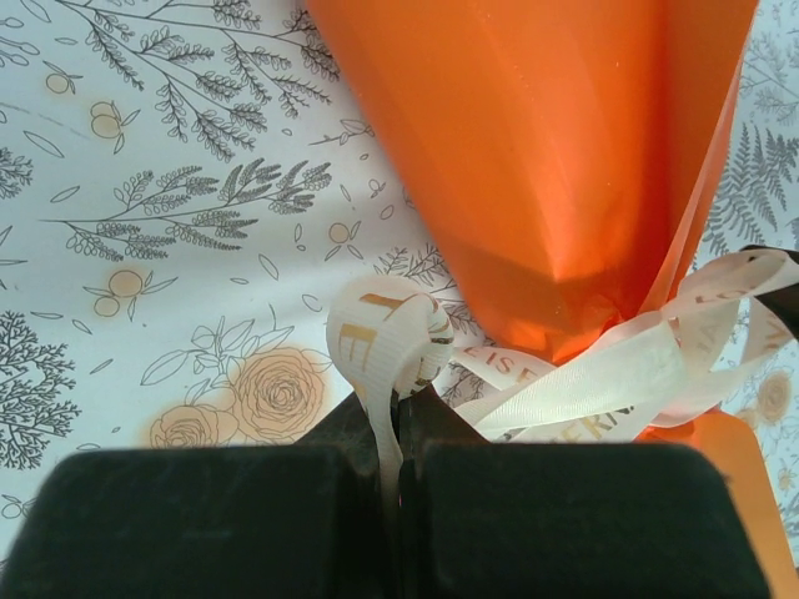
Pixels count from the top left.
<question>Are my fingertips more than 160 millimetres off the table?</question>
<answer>no</answer>
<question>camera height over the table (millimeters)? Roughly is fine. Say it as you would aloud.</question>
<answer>two hundred seventeen millimetres</answer>
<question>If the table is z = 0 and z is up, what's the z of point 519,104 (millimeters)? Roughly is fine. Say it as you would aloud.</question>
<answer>eighty millimetres</answer>
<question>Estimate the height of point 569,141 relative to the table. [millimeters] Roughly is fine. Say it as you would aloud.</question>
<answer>eighty millimetres</answer>
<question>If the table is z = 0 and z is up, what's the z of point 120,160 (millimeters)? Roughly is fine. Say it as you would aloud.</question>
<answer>zero millimetres</answer>
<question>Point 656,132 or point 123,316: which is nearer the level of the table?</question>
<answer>point 123,316</answer>
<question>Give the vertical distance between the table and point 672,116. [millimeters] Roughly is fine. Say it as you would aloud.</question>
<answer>eighty-three millimetres</answer>
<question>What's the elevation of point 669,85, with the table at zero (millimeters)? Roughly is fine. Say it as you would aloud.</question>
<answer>eighty-three millimetres</answer>
